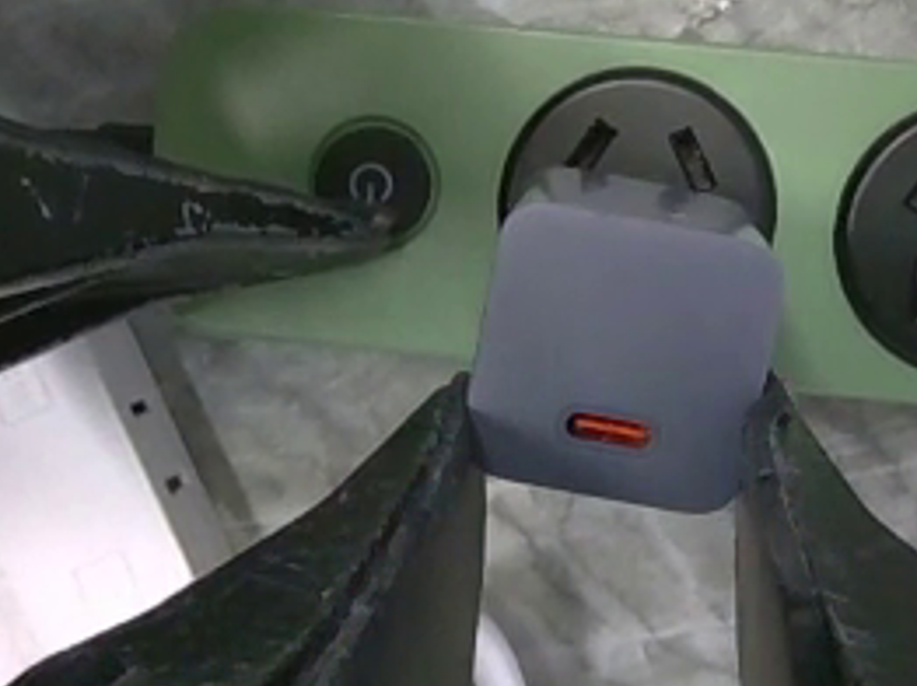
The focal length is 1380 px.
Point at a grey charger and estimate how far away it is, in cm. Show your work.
Pixel: (635, 309)
Edge pixels: (488, 311), (769, 370)
Size in pixels = sqrt((769 - 488)**2 + (370 - 311)**2) = 287 px
True size ~ 2.8 cm
Distance = focal length * true size / size in pixels = 1380 * 2.8 / 287 = 13.5 cm
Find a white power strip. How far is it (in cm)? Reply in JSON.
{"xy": [12, 519], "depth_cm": 20.2}
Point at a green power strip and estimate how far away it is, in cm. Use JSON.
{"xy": [260, 82], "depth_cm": 18.4}
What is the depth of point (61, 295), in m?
0.147
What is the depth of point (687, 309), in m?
0.134
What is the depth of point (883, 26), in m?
0.209
